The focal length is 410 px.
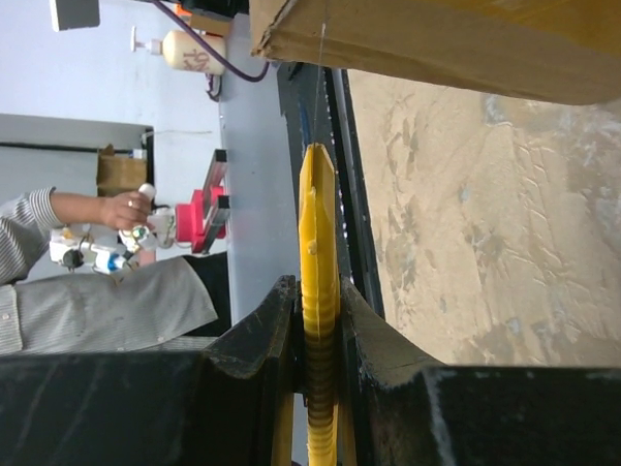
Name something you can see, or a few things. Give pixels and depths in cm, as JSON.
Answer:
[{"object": "yellow cutter", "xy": [319, 220], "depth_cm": 9.3}]

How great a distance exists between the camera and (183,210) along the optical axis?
3.756 ft

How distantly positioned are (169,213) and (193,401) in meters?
1.189

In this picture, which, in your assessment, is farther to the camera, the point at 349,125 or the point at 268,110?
the point at 268,110

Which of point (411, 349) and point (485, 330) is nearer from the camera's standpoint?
point (411, 349)

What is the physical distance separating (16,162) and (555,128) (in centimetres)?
293.8

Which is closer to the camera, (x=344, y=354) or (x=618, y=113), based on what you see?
(x=344, y=354)

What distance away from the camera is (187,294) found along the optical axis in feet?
3.510

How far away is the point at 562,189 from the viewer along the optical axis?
0.173m

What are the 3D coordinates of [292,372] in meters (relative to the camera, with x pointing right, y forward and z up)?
(-0.004, 0.103, -0.036)

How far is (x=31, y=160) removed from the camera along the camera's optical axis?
2453 millimetres

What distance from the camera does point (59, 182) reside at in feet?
8.071

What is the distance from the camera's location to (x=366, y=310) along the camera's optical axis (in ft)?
0.352

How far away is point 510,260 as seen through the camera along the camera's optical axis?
0.199 meters

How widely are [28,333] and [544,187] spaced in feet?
3.487

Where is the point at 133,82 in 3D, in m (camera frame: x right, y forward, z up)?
(-1.071, 2.479, 0.915)

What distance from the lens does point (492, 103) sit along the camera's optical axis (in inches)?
8.23

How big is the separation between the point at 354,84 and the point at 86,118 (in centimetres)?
245.7
